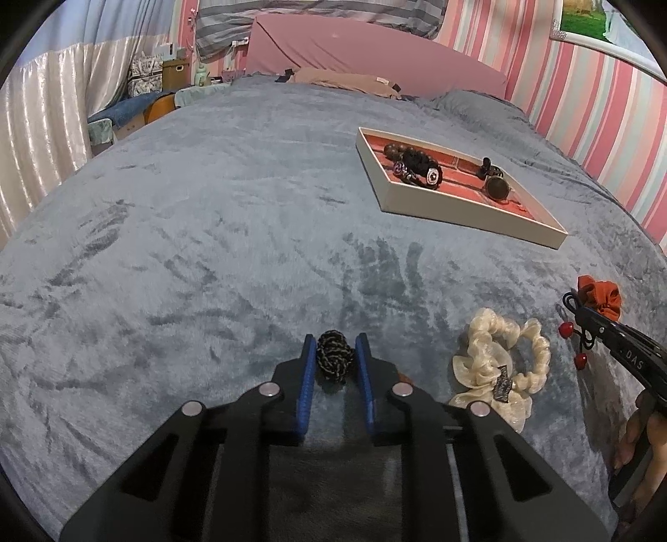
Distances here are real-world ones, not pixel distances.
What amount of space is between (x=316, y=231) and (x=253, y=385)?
0.445ft

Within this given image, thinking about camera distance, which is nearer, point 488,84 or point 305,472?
point 305,472

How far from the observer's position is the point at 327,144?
0.391 metres

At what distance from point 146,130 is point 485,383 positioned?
70.7 cm

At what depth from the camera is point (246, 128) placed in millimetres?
410

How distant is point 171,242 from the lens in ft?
0.580

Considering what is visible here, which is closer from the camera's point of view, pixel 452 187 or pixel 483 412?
pixel 483 412

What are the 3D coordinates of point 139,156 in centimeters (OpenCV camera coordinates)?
(-30.9, -18.6, 28.8)

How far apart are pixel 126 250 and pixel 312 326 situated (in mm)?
169

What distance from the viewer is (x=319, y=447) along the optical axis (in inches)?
4.11

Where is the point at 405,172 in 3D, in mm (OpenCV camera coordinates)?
(97, -138, 322)

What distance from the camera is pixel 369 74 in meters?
1.366

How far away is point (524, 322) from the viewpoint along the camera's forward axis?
0.175 meters

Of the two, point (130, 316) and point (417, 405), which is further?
point (130, 316)

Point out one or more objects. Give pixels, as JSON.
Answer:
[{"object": "dark braided hair tie", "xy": [332, 360]}]

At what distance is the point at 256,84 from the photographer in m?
0.950

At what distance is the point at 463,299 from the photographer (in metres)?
0.186

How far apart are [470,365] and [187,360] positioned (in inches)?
6.51
